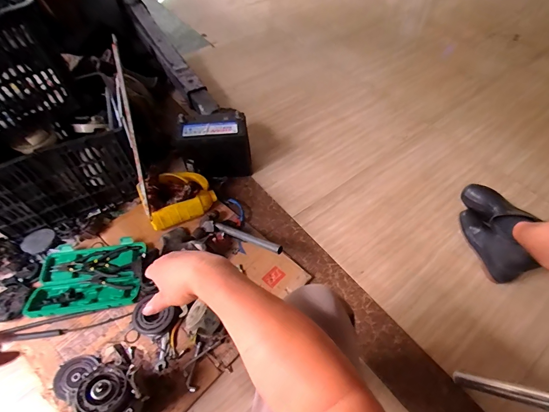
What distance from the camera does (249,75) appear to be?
5.802ft

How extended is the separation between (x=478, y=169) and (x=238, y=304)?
49.98 inches

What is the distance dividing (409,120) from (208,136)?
913 millimetres

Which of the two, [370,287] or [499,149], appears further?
[499,149]

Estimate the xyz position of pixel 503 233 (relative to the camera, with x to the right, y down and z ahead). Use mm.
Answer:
(690, 81, 880)

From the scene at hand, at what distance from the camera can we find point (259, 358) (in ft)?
1.10

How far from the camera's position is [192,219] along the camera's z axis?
44.30 inches

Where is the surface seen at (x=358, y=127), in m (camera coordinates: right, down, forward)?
(0.390, -0.355, 1.430)

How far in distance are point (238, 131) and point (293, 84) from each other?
757 millimetres

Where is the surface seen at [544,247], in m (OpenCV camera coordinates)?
(0.581, 0.088, 0.618)

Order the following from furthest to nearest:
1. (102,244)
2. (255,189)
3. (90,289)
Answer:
(255,189) → (102,244) → (90,289)

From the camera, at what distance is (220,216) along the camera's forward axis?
43.89 inches

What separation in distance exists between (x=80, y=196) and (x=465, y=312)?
4.209 feet

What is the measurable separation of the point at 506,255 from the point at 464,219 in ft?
0.60

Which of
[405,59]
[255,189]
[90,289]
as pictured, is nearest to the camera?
[90,289]

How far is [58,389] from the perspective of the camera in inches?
32.15

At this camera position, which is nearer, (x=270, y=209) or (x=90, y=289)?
(x=90, y=289)

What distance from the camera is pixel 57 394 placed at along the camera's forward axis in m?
0.81

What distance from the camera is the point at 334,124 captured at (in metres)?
1.47

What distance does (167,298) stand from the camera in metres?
0.43

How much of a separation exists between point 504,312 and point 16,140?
1505mm

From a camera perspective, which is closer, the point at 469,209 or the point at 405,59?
the point at 469,209

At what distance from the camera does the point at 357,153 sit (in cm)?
132.5
